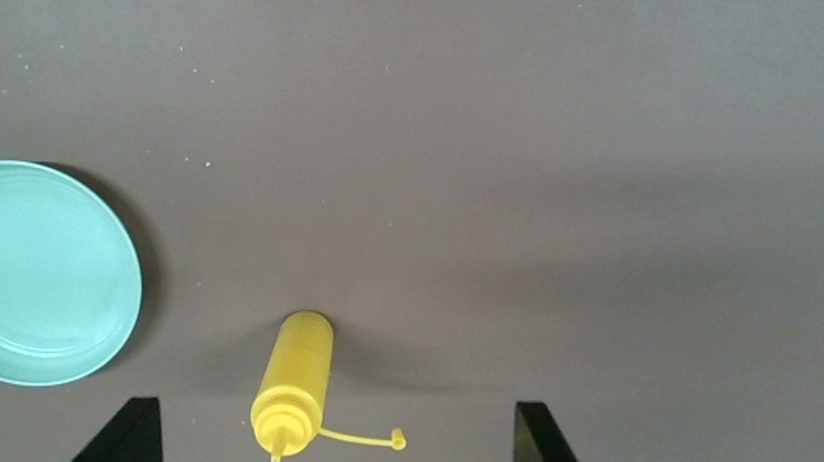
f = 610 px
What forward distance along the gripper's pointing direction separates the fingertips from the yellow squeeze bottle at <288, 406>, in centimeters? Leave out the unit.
19.8
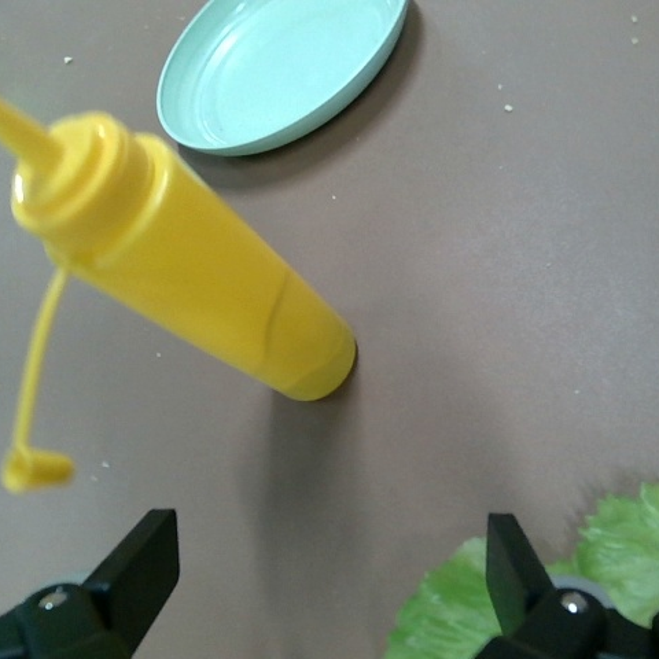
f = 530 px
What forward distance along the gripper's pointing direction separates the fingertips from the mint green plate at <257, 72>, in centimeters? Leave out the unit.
25.2
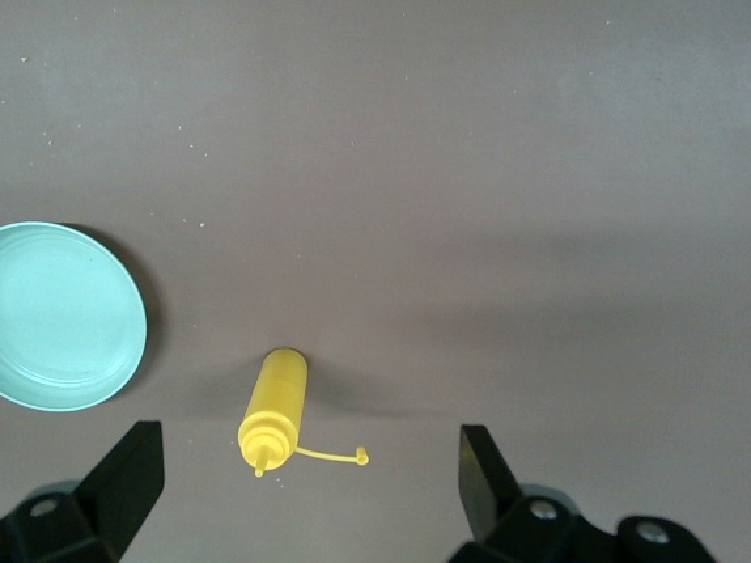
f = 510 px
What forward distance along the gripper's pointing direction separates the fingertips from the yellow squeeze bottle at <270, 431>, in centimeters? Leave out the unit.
19.8
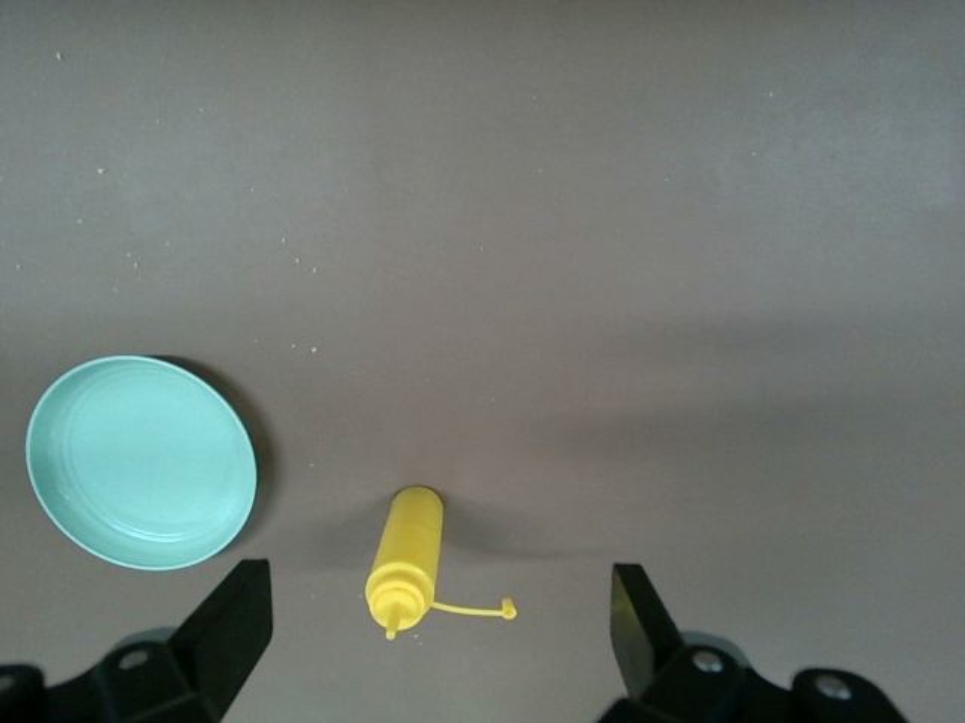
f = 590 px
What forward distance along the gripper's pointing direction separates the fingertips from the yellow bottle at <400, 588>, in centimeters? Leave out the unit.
19.9
